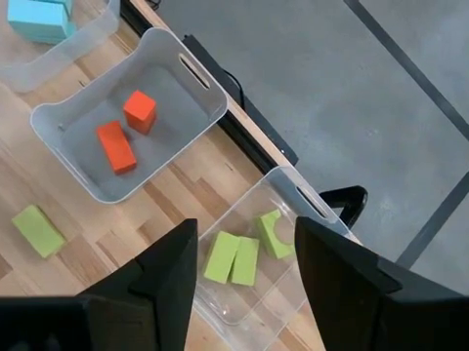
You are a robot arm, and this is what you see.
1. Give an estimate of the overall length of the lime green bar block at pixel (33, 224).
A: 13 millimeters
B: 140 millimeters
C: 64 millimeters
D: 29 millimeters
C
